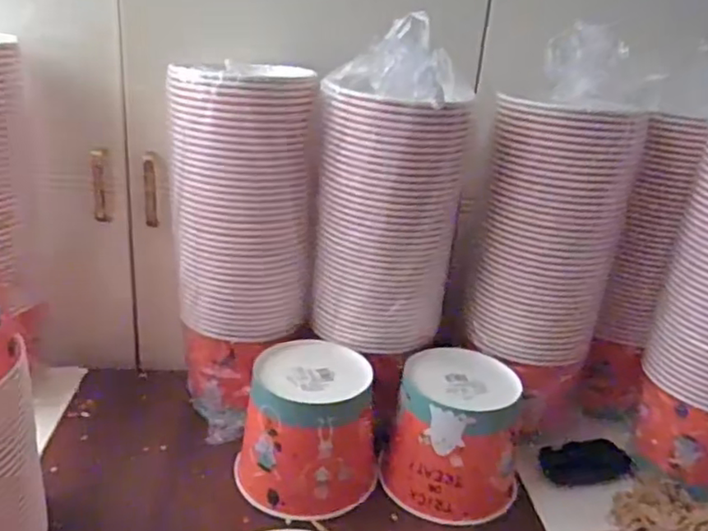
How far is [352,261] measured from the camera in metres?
0.715

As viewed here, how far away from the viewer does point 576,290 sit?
2.418ft

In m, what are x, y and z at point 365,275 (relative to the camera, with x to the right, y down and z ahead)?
(0.013, 0.012, 0.715)

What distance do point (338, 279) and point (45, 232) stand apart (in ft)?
1.425

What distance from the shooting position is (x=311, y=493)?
0.665 m

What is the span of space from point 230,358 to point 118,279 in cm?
26.7

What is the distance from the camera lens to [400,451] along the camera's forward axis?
0.719m

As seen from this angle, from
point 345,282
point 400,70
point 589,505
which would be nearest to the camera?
point 400,70

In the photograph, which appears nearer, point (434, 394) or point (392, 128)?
point (392, 128)

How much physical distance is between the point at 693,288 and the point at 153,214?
69.8 cm

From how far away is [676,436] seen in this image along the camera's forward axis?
0.763 m

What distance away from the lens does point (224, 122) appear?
2.148 feet

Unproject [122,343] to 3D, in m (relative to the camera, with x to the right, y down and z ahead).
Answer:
(-0.360, 0.121, 0.970)

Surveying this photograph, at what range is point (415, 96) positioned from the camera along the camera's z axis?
614 mm

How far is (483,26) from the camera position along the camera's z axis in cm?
83.5

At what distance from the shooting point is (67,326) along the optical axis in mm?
935

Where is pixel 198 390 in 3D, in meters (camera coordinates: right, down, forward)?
(-0.205, 0.165, 0.822)

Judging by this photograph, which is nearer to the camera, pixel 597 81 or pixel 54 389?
pixel 597 81

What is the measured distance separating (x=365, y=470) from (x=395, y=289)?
0.691ft

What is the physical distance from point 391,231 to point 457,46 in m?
0.336

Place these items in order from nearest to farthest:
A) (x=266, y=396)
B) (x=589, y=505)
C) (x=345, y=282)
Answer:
1. (x=266, y=396)
2. (x=345, y=282)
3. (x=589, y=505)

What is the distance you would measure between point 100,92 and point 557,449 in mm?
817

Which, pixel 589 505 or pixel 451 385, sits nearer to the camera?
pixel 451 385
